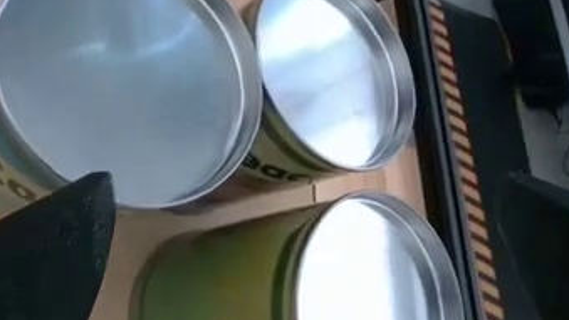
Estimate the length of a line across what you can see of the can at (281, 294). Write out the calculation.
True span ≈ 12.1 cm
Edges: (133, 294), (459, 294)
Span in the image = 459 − 133 = 326 px
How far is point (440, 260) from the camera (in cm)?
17.6
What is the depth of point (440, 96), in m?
0.43
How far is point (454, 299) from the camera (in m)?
0.17
